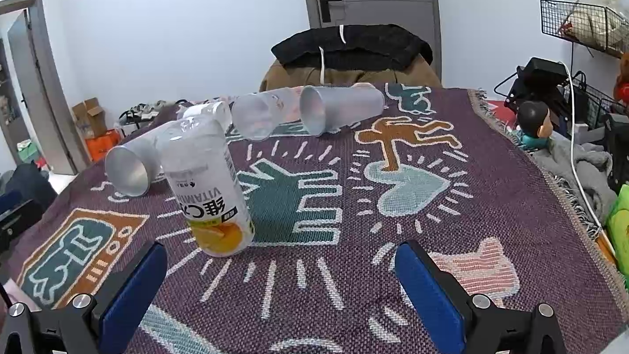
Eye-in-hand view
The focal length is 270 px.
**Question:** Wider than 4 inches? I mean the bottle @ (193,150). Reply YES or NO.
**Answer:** NO

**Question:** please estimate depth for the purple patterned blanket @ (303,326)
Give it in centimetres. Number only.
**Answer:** 18.1

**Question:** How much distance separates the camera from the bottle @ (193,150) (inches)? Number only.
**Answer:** 8.1

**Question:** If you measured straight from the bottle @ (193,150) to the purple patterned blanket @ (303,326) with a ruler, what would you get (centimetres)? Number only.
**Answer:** 16.1

